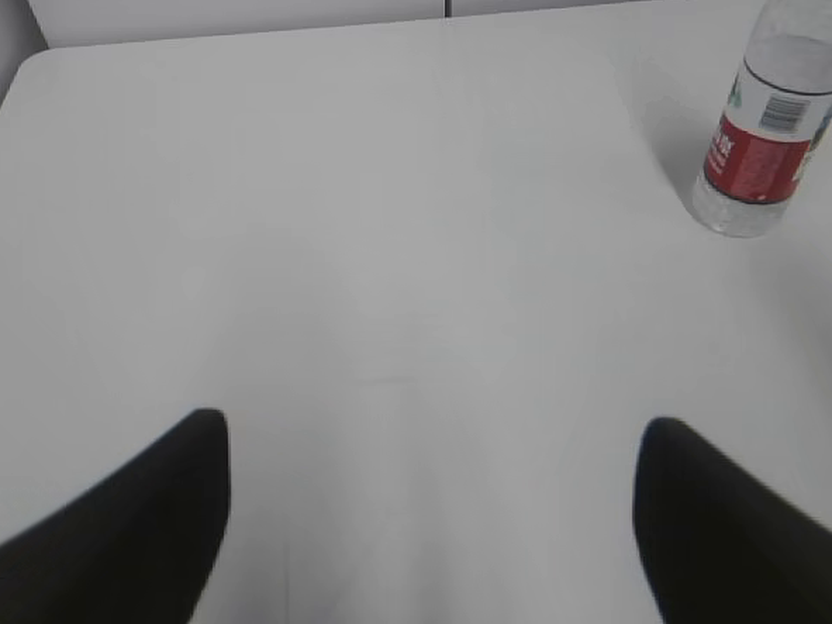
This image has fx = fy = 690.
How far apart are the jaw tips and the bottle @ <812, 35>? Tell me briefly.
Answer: roughly 36.4 cm
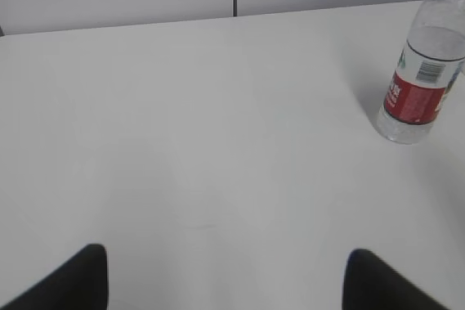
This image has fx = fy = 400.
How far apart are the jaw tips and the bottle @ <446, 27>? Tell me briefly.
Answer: roughly 36.4 cm
